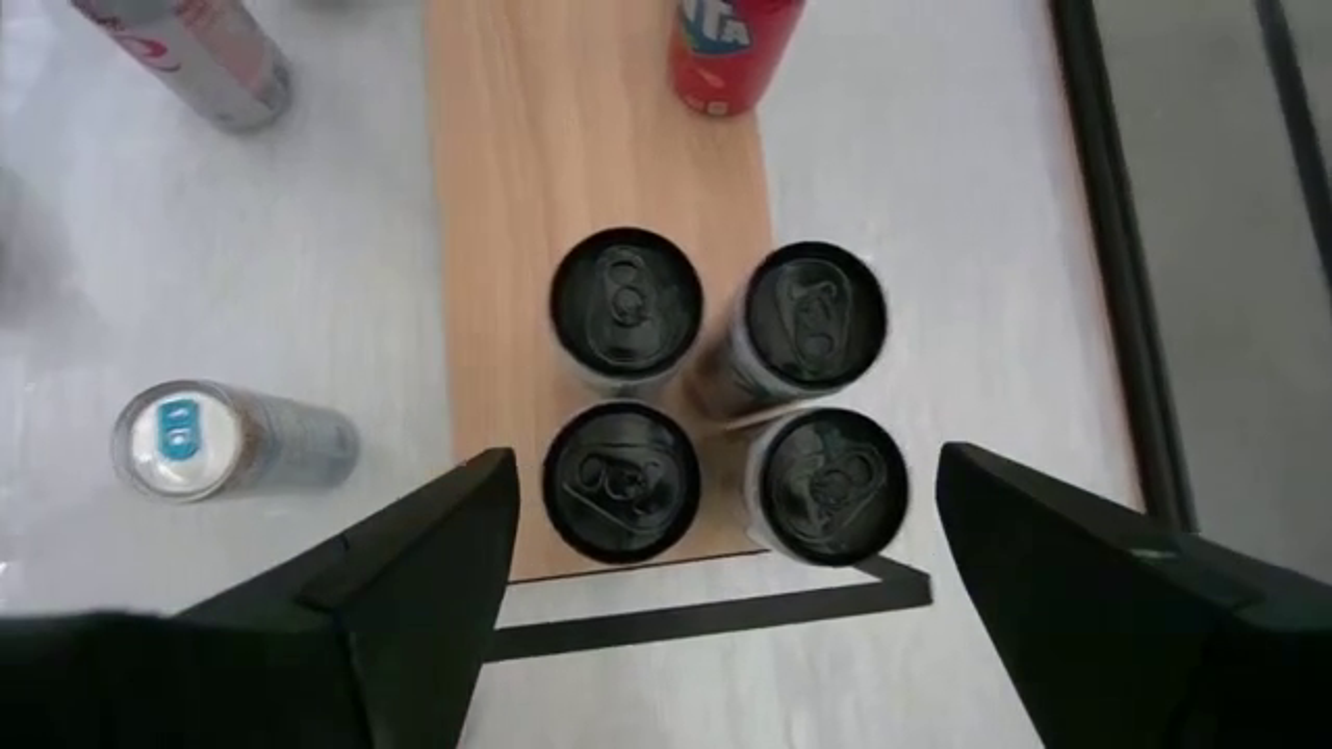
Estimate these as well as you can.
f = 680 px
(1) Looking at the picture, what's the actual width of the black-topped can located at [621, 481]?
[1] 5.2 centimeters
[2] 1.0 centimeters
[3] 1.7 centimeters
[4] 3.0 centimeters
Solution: 1
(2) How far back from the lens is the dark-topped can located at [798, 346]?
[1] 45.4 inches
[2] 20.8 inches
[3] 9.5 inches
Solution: 3
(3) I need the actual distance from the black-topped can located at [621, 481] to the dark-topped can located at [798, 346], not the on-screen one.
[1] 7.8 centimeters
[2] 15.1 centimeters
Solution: 1
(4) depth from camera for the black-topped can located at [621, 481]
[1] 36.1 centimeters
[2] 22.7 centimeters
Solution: 2
